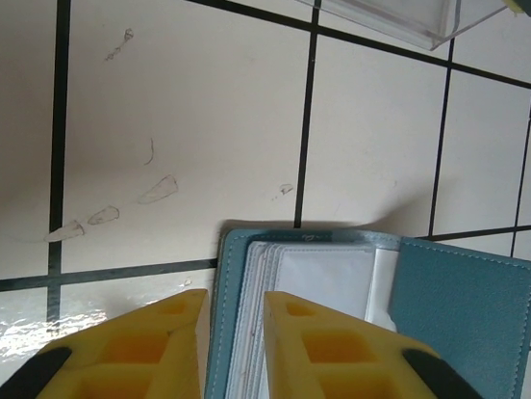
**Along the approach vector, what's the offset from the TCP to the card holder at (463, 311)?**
~0.058 meters

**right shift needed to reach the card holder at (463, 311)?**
Yes

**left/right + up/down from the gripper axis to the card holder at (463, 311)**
0.105 meters right, 0.063 meters down

